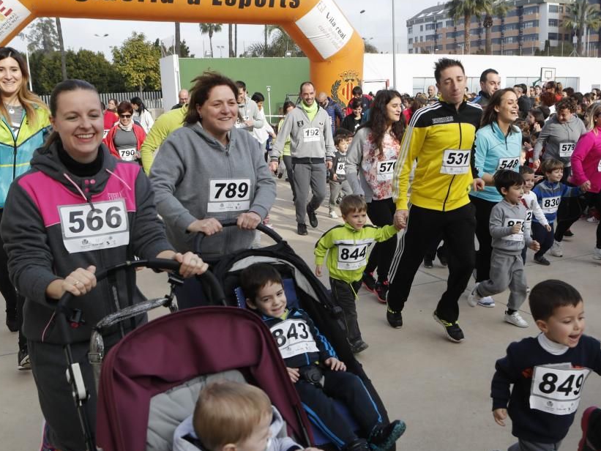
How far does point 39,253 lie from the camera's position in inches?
99.3

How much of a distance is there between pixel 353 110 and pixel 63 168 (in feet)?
27.4

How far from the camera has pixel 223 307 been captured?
2346 millimetres

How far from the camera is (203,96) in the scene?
3571mm

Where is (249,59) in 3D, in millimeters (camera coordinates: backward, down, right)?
(-27326, -7211, -2166)

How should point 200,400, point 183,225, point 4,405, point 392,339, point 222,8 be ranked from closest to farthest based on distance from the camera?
point 200,400 < point 183,225 < point 4,405 < point 392,339 < point 222,8

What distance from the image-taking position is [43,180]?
257 cm

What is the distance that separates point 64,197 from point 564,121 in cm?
668

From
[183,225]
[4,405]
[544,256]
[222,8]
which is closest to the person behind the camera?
[183,225]

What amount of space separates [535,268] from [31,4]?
425 inches

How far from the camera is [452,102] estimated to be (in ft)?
14.8

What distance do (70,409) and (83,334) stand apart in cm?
31

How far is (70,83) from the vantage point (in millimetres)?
2612

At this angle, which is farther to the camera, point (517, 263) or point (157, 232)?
point (517, 263)

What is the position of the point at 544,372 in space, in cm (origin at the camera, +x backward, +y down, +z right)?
(-241, 59, 98)

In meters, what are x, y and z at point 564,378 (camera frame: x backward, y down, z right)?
(-2.41, 0.62, 1.06)

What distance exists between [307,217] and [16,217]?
698cm

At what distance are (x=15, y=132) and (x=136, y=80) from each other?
132 feet

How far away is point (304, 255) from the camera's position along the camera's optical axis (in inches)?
291

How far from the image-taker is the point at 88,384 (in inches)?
105

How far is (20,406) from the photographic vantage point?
4.01 metres

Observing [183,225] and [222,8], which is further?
[222,8]

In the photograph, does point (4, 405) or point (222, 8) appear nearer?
point (4, 405)
